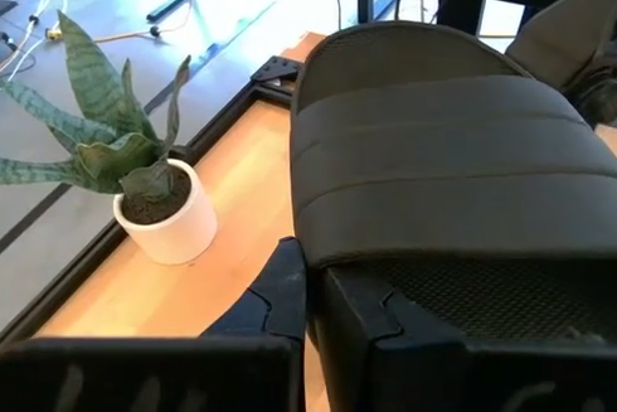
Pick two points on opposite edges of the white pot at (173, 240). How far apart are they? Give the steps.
Real span ≈ 8.8 cm
Opposite edges: (135, 240), (205, 192)
Span in pixels = √((205 − 135)² + (240 − 192)²) = 85 px
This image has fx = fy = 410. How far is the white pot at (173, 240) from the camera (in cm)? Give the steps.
Depth = focal length × real span / span in pixels = 410 × 8.8 / 85 = 42.4 cm
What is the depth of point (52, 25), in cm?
285.5
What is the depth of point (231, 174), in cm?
52.7
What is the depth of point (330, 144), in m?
0.12
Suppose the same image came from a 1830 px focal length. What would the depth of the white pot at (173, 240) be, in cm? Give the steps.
Depth = focal length × real span / span in pixels = 1830 × 8.8 / 85 = 189.5 cm
